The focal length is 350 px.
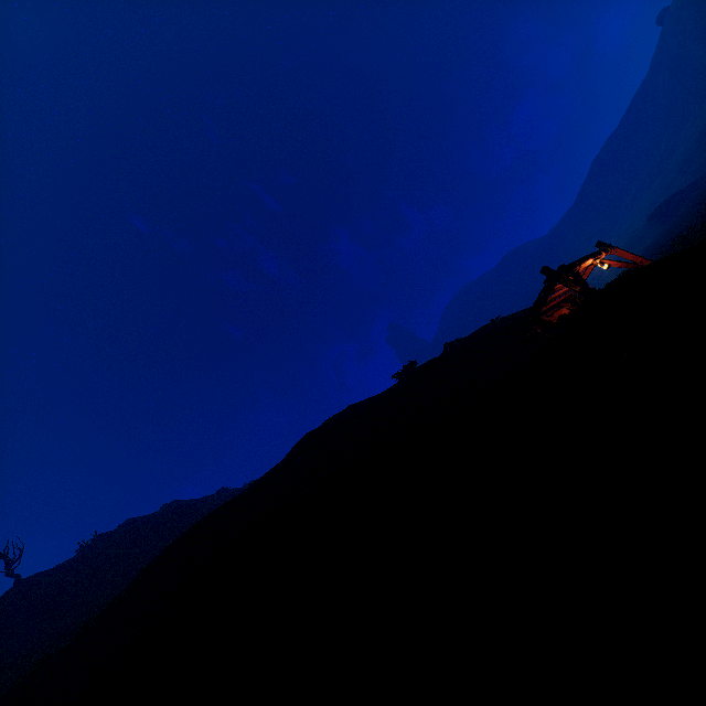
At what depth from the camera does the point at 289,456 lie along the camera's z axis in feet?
40.7

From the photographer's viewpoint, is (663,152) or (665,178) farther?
(663,152)

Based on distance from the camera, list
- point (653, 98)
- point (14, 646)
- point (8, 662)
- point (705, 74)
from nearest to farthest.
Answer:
1. point (8, 662)
2. point (14, 646)
3. point (705, 74)
4. point (653, 98)

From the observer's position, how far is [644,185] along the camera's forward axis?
7706cm

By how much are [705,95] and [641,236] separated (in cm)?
3190

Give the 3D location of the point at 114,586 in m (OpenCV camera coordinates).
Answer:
(-15.72, 15.36, 23.23)

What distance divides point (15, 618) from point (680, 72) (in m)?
119

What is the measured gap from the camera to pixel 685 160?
5688 centimetres

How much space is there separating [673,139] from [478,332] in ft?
279

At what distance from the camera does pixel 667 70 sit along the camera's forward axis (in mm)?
71500

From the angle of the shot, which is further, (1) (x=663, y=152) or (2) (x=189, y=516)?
(1) (x=663, y=152)

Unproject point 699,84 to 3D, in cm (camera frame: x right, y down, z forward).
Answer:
(6201, -4801, 6309)

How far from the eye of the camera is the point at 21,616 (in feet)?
74.9

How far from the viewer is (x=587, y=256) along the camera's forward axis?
13.0 meters

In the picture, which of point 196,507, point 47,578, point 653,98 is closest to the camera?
point 47,578

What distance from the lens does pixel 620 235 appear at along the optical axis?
7362cm

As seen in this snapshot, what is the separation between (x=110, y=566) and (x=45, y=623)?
4.15 metres

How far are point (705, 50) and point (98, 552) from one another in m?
109

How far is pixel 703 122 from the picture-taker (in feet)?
185

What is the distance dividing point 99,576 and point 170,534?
16.1ft

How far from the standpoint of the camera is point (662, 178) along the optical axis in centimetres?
6600

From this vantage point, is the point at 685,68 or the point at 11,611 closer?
the point at 11,611

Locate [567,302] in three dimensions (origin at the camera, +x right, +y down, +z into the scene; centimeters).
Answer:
(905, -212, 1488)
